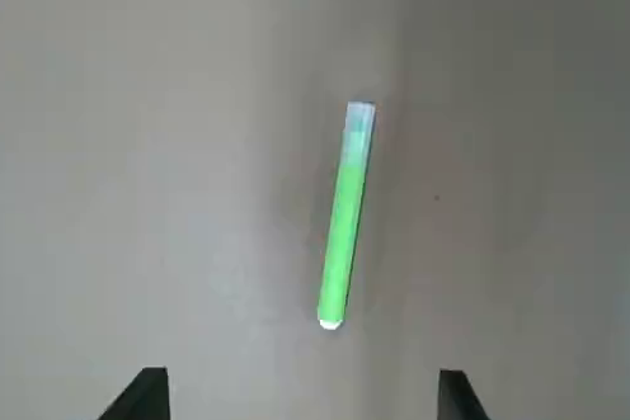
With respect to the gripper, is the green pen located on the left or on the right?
right

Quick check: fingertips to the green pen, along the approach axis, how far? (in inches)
5.1

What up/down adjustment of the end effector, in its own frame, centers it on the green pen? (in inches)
up: 1.4

